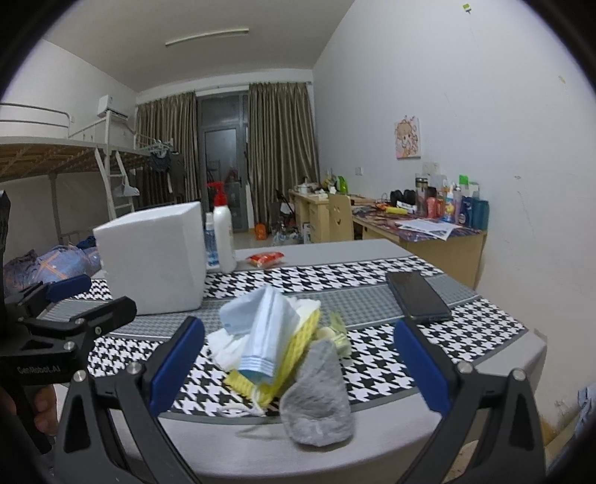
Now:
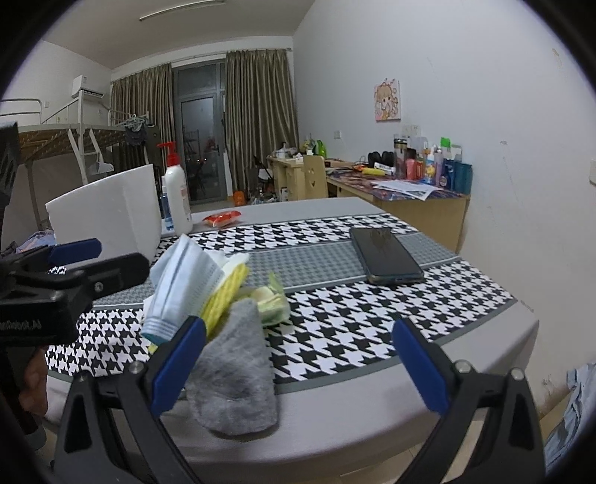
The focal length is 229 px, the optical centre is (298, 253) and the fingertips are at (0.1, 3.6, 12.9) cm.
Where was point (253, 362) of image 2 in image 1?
[337, 388]
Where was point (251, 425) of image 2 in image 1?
[337, 436]
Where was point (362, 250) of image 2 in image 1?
[399, 293]
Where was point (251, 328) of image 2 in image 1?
[334, 362]
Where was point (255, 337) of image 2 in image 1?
[337, 369]
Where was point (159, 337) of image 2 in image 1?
[262, 373]
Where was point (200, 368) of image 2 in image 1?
[294, 396]
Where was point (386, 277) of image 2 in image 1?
[421, 316]
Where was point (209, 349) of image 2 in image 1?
[304, 380]
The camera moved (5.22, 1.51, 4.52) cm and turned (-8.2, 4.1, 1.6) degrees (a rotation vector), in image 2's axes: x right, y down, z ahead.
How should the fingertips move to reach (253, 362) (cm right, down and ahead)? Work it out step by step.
Same point in image 1: (337, 388)
Lens distortion: too large to triangulate
Estimated depth ≈ 13.6 cm
Right of the camera ≈ -2.9 cm
Down from the camera ≈ 7.1 cm
From the fingertips = (right, down, depth) - fingertips = (-2.9, 7.1, 13.6) - (0.1, 3.6, 12.9) = (-3.0, 3.5, 0.7) cm
Between the fingers? no
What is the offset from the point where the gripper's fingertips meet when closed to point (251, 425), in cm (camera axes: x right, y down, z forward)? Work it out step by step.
Same point in image 1: (337, 436)
Lens distortion: too large to triangulate
Estimated depth ≈ 11.1 cm
Right of the camera ≈ -2.9 cm
Down from the camera ≈ 10.7 cm
From the fingertips = (right, down, depth) - fingertips = (-2.9, 10.7, 11.1) - (0.1, 3.6, 12.9) = (-3.0, 7.1, -1.8) cm
Between the fingers? no
